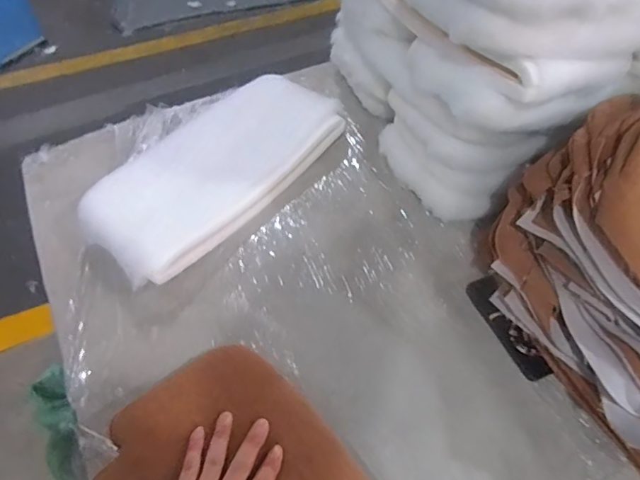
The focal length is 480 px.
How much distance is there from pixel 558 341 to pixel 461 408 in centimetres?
15.3

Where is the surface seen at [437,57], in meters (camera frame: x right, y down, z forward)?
(0.164, -0.253, 0.664)

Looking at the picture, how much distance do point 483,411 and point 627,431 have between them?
0.538 feet

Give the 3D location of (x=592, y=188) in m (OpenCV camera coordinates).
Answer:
(0.312, -0.059, 0.547)

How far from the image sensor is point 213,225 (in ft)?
2.44

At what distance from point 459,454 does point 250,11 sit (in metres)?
2.48

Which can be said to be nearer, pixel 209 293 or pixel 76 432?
pixel 76 432

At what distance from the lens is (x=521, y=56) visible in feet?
1.83

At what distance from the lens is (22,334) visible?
4.869ft

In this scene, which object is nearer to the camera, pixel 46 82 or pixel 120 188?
pixel 120 188

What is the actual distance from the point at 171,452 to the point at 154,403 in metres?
0.06

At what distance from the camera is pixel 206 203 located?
75.0 centimetres

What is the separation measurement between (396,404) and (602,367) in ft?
0.83

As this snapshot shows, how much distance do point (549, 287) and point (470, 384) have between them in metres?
0.17

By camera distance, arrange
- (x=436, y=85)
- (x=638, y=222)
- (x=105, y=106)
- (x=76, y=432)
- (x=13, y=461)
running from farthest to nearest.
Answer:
1. (x=105, y=106)
2. (x=13, y=461)
3. (x=436, y=85)
4. (x=76, y=432)
5. (x=638, y=222)

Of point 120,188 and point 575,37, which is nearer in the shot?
point 575,37

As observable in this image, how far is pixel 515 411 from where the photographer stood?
0.64m

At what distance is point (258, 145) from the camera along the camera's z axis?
831 mm

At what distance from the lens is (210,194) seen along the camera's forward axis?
2.496 ft

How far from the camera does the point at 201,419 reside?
55.7 centimetres

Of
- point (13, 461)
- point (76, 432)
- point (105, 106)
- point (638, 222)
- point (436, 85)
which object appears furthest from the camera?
point (105, 106)

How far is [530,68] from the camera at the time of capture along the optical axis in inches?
22.32

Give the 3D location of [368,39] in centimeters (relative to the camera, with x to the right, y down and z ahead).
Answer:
(8.3, -34.2, 81.5)
